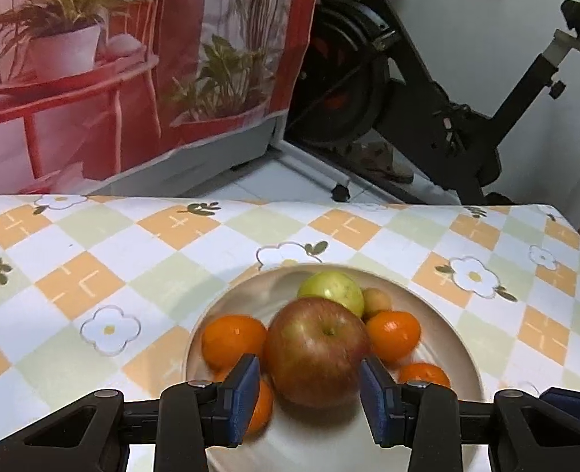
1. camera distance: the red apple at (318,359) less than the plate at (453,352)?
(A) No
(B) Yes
(B)
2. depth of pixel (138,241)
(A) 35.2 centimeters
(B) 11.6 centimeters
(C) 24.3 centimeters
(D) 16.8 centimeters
(A)
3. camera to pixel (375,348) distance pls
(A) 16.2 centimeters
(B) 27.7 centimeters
(B)
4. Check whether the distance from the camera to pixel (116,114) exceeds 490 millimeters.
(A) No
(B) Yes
(B)
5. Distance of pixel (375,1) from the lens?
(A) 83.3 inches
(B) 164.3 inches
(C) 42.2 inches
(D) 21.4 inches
(C)
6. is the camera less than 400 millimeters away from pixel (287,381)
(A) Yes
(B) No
(A)
